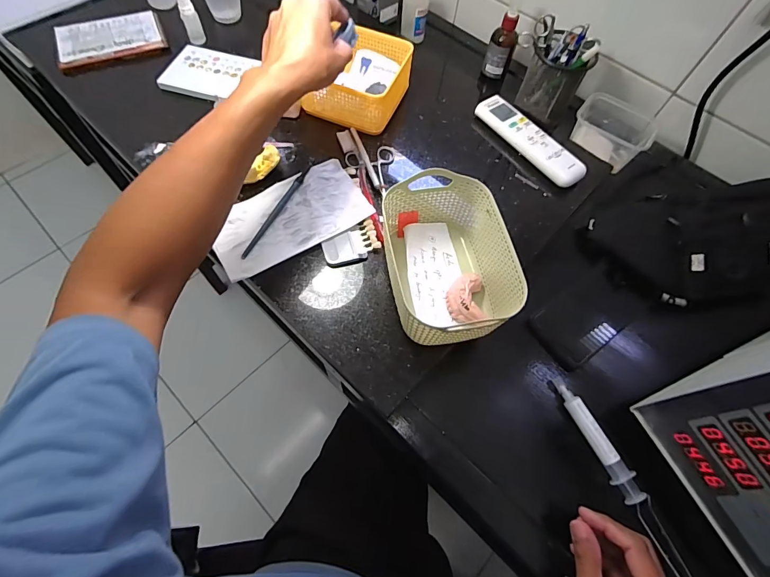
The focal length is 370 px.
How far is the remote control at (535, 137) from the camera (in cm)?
53.3
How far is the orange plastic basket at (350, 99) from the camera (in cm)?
53.6
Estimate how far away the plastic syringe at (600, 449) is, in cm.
38.1
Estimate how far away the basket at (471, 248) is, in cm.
40.0
